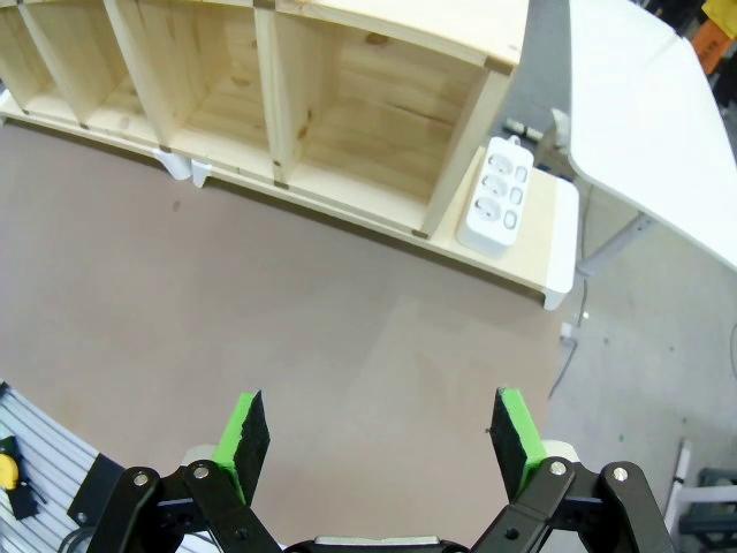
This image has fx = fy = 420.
Need to know the nearer one: the spot at pixel (x=637, y=355) or the spot at pixel (x=133, y=36).
spot at pixel (x=133, y=36)
Quick one: depth of the spot at pixel (x=614, y=28) in mm? No need to be exact. Digits only.
1016
What's the distance to the spot at pixel (x=487, y=163) from the camera position in mm? No need to be exact. Digits only.
546
Which one's further back, the spot at pixel (x=347, y=502) or the spot at pixel (x=310, y=235)?
spot at pixel (x=310, y=235)
From the camera, how far is the spot at pixel (x=205, y=262) in mm? No need to be exact. Digits only.
537
How far off is the spot at pixel (x=347, y=502) from the spot at pixel (x=637, y=355) in mm? No need to be exact. Digits only.
1674
